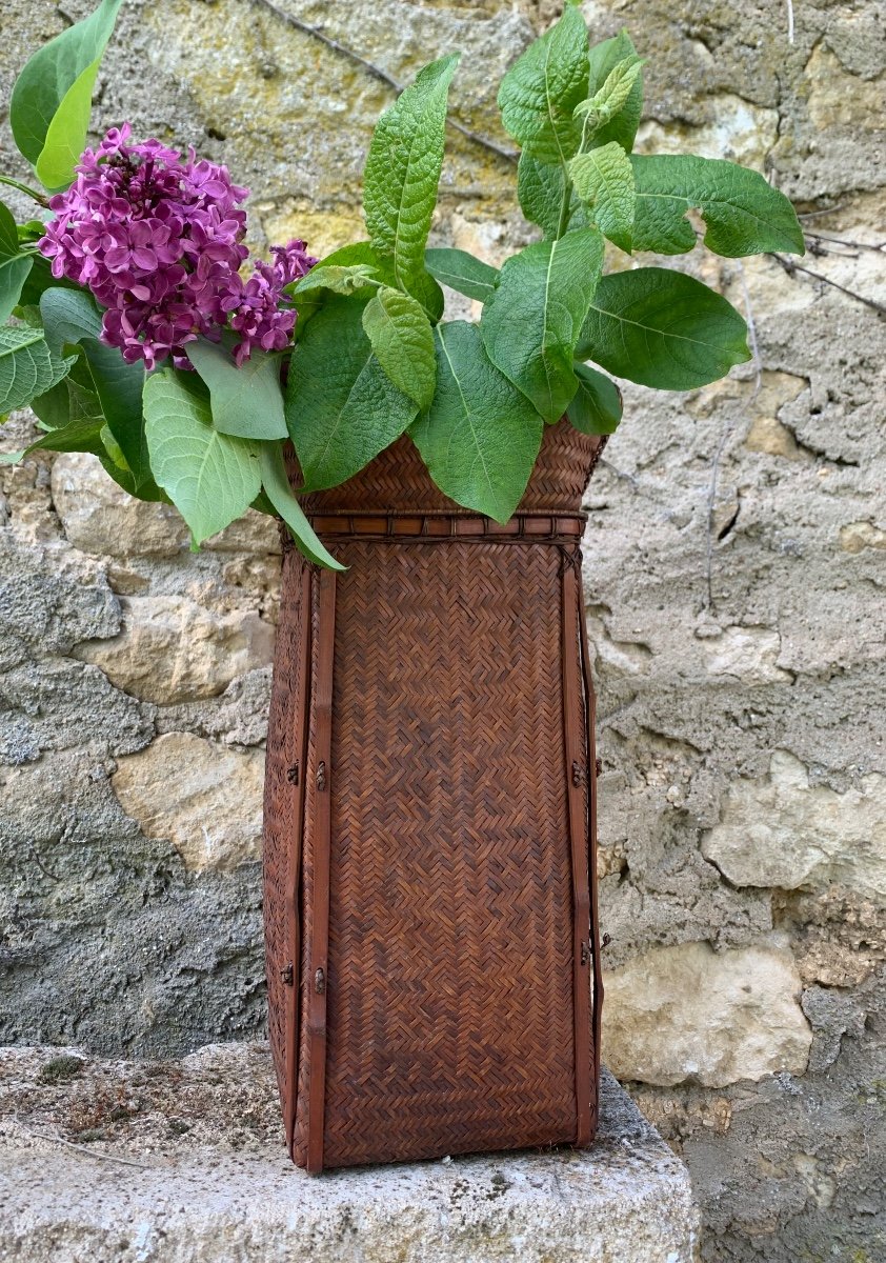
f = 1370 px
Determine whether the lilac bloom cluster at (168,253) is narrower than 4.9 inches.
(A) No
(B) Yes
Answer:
B
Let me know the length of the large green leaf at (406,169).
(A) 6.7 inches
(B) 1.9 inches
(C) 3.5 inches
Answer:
C
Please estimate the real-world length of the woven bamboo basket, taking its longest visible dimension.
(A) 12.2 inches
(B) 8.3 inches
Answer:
A
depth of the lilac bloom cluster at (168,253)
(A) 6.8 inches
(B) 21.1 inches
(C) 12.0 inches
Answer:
B
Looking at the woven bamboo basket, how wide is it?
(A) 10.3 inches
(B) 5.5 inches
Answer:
B
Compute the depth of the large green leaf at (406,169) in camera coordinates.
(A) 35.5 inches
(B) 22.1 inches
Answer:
B
